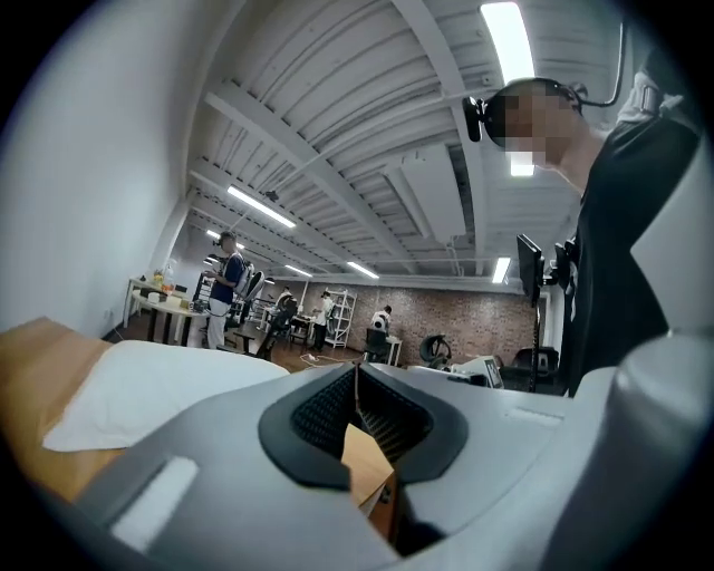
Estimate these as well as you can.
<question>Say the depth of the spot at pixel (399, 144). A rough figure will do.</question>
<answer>~160 cm</answer>
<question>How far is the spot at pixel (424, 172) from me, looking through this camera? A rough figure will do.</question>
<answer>~155 cm</answer>
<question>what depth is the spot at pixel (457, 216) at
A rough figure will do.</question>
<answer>~203 cm</answer>
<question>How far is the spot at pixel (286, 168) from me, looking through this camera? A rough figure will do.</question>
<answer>~236 cm</answer>
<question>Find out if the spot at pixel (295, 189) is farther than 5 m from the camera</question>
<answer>no</answer>
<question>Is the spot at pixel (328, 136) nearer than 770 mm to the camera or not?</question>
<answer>no</answer>
